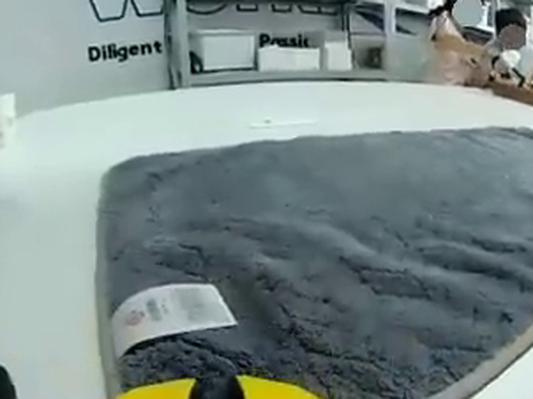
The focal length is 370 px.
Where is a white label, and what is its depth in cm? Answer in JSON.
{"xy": [172, 309], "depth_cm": 16.0}
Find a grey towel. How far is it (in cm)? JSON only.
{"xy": [382, 240], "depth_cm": 20.2}
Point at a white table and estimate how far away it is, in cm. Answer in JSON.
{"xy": [37, 233], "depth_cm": 24.5}
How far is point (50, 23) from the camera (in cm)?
221.4
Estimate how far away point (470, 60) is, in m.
1.34
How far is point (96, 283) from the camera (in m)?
0.19
